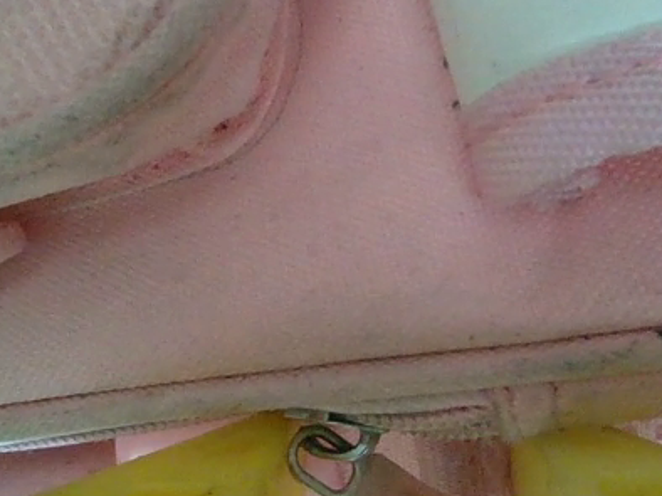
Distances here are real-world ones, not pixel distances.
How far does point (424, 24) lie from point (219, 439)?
0.183 feet

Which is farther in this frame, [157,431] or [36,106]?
[157,431]

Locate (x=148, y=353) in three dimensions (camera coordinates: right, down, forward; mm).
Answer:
(-22, 13, 84)

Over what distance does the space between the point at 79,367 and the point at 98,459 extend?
0.094 feet

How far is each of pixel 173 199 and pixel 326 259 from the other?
0.022 meters

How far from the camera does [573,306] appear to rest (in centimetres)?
6.8

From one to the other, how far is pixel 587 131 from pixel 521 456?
0.133ft

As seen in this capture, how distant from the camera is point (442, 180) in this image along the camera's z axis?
72 mm

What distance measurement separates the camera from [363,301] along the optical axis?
2.92 inches

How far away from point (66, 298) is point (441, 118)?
0.054 meters

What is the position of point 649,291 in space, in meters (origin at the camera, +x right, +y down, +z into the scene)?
(0.034, 0.005, 0.066)

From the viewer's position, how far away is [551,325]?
0.069 m

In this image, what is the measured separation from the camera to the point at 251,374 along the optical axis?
82 mm

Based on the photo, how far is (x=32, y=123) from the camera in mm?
68

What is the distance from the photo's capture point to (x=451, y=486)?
0.091 m

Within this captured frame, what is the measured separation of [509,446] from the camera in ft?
0.276

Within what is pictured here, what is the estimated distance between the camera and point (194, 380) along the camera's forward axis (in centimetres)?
8.4

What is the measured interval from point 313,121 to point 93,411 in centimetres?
4.5

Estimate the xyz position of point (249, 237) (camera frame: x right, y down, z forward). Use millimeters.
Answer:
(-10, -1, 81)
